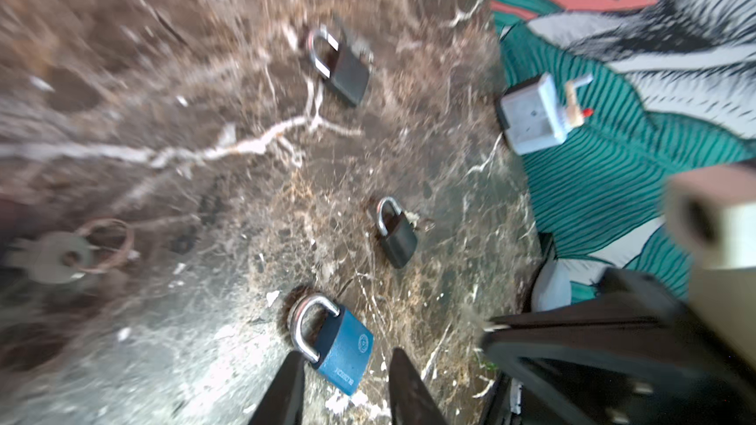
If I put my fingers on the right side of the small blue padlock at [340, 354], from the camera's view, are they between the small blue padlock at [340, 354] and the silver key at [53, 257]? no
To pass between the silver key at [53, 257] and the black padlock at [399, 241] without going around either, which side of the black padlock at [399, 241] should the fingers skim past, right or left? left
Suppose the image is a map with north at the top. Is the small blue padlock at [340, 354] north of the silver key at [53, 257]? no
